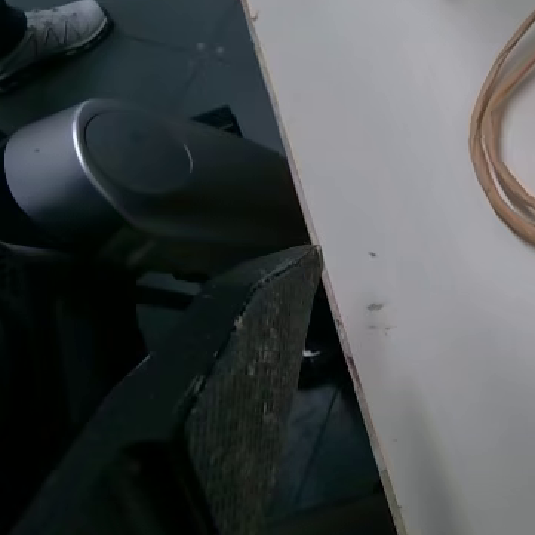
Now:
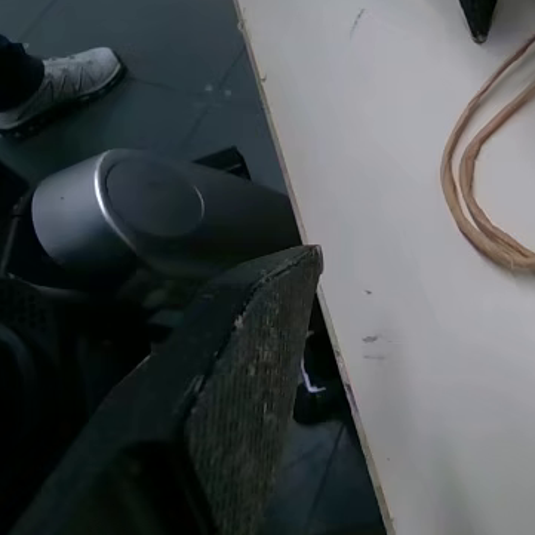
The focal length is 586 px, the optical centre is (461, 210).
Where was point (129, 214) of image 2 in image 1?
[111, 168]
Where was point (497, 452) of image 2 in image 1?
[523, 442]
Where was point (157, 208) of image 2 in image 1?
[141, 163]
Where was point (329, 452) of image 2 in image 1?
[323, 416]
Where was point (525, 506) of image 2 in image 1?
out of view
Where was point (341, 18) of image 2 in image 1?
out of view
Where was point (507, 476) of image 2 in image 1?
out of view
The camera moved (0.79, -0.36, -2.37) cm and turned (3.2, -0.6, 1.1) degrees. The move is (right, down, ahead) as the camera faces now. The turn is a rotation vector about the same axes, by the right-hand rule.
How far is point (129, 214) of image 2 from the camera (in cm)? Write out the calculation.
Match in image 1: (111, 168)
Lens distortion: small
Corrected for the turn = (111, 168) rotated by (-3.2, 0.6, -1.1) degrees = (120, 208)
Shift in x = 120 - 129 = -9 px, too small to triangulate
Estimated depth ~ 34.6 cm
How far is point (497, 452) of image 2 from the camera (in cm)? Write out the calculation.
Match in image 1: (523, 442)
Lens distortion: small
Corrected for the turn = (523, 442) rotated by (-3.2, 0.6, -1.1) degrees = (536, 480)
Shift in x = 536 - 497 = 39 px
Pixels from centre = 536 - 461 = 75 px
Depth = (focal length * move right - pixels from centre * move ahead) / shift = (586 * 0.79 - 75 * (-2.37)) / 39 = (462.94 - (-177.75)) / 39 = 640.69 / 39 = 16.4 cm
